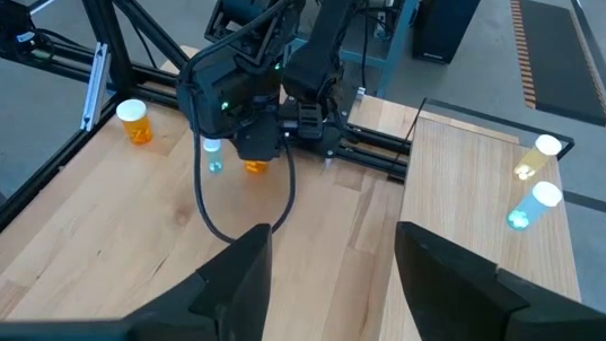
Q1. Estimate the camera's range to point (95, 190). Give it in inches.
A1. About 22.1 in

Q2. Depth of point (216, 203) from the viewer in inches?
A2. About 22.4 in

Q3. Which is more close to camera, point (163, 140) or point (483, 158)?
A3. Point (483, 158)

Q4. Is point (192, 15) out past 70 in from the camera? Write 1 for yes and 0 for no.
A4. 1

